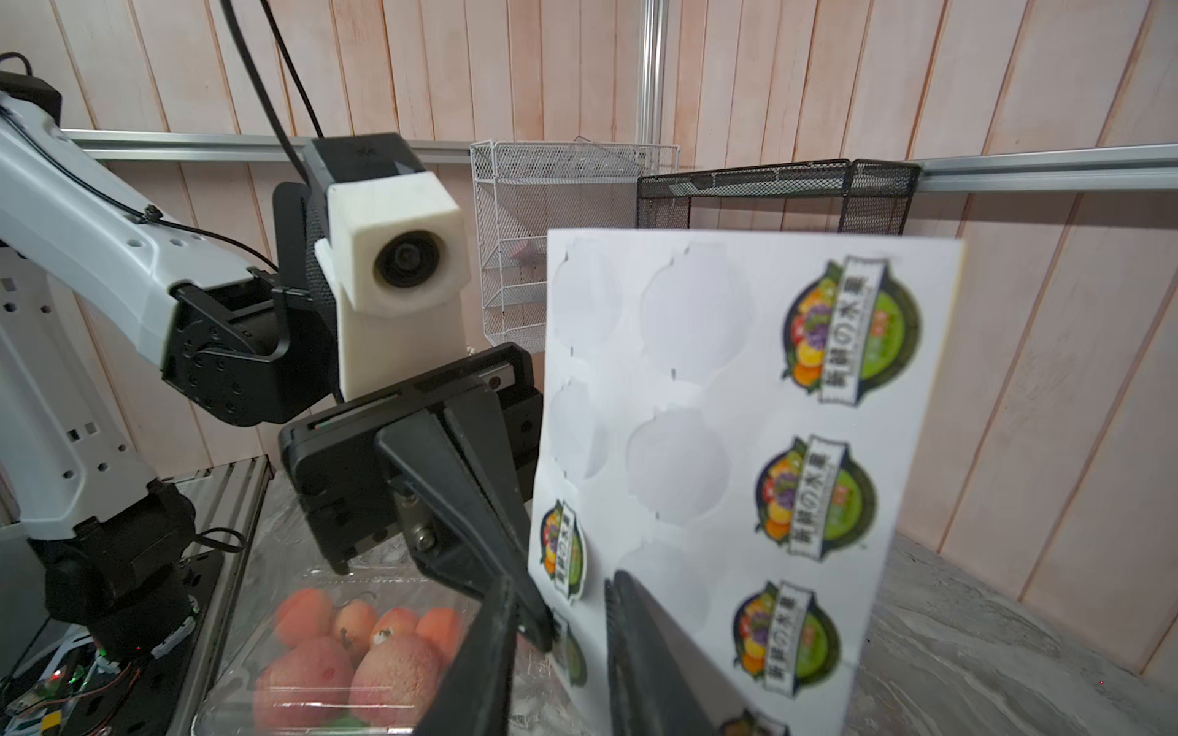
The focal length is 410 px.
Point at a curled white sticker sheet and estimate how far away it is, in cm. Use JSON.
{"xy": [742, 359], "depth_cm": 7.2}
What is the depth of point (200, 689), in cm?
35.0
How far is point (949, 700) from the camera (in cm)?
33.0
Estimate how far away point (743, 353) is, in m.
0.07
